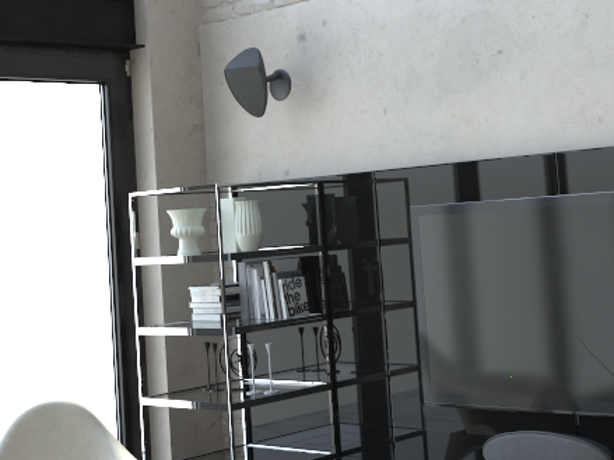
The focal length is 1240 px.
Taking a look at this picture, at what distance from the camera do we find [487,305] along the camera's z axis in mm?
4627

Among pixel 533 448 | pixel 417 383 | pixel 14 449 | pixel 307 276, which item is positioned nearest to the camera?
pixel 533 448

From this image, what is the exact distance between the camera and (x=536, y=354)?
449 cm

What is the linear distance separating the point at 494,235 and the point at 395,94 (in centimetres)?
83

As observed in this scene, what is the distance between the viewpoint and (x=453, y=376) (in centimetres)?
476

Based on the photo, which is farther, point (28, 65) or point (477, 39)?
point (28, 65)

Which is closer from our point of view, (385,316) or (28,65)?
(385,316)

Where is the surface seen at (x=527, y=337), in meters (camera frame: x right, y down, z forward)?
(0.80, 0.39, 4.51)

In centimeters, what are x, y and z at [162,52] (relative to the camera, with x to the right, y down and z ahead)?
(-68, -83, 577)

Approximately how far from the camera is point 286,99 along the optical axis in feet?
18.2

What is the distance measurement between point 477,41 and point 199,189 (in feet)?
4.10

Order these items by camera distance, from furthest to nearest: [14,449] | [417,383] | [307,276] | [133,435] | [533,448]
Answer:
1. [133,435]
2. [307,276]
3. [417,383]
4. [14,449]
5. [533,448]

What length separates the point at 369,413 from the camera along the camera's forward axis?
5159 millimetres

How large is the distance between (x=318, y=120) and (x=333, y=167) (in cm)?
22

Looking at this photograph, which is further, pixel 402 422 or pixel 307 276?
pixel 307 276

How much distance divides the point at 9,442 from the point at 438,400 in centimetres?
160

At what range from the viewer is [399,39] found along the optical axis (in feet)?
16.6

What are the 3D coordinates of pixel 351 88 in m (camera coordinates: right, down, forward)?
(0.19, -0.60, 5.26)

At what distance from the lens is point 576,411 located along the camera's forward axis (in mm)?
4382

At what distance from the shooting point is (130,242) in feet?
18.9

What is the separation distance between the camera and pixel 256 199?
557 centimetres

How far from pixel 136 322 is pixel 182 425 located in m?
0.74

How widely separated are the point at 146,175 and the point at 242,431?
1.26 meters
